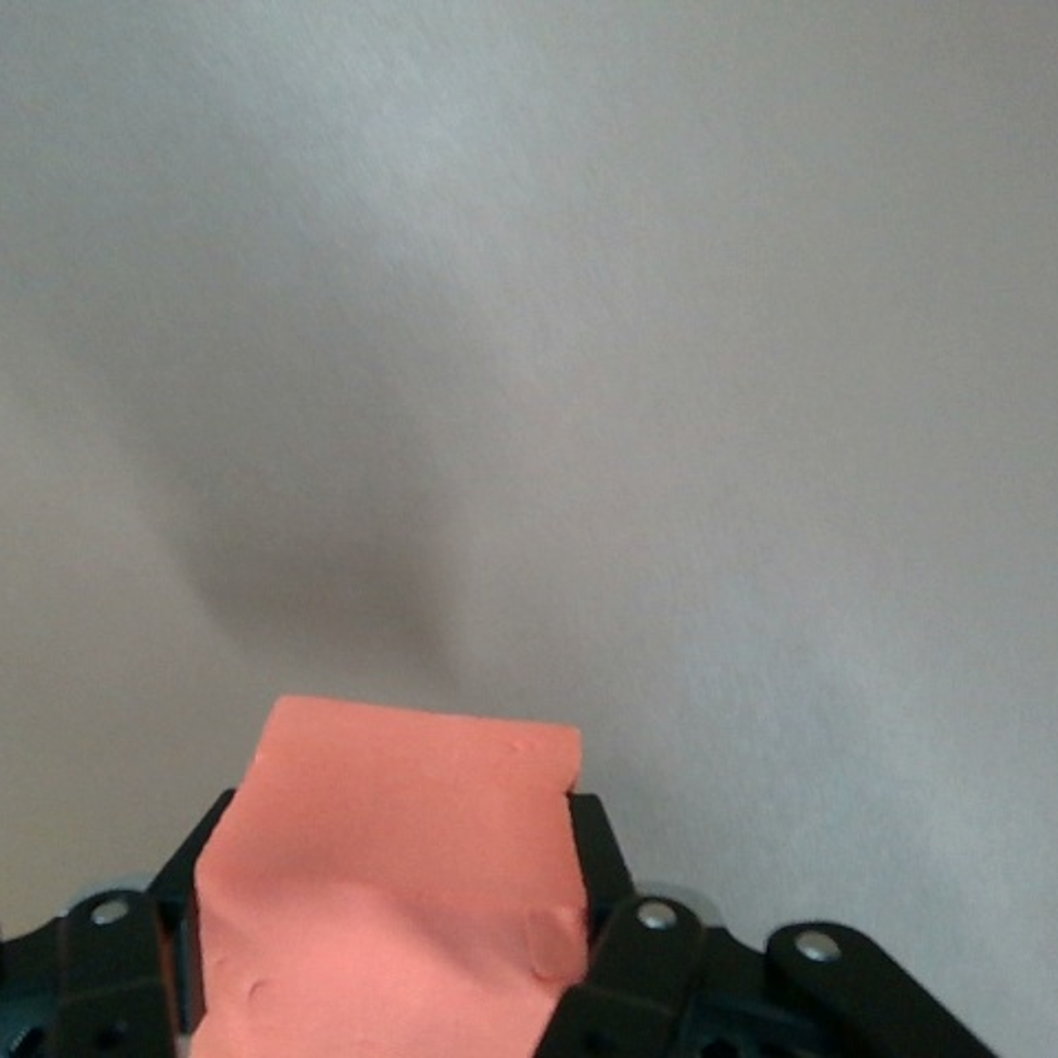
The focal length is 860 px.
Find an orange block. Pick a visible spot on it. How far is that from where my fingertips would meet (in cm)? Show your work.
Where the fingertips would meet: at (409, 861), depth ≈ 16.4 cm
Orange block: at (391, 882), depth ≈ 11.8 cm
Forward = object depth - fingertip depth = 11.8 - 16.4 = -4.6 cm
Right of the fingertips ≈ 0.0 cm
Down from the fingertips ≈ -1.5 cm
Total distance = sqrt(forward^2 + right^2 + down^2) = sqrt((-4.6)^2 + 0.0^2 + (-1.5)^2) = 4.8 cm
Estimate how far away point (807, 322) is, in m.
0.241
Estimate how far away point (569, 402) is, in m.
0.251
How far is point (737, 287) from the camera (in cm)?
24.1
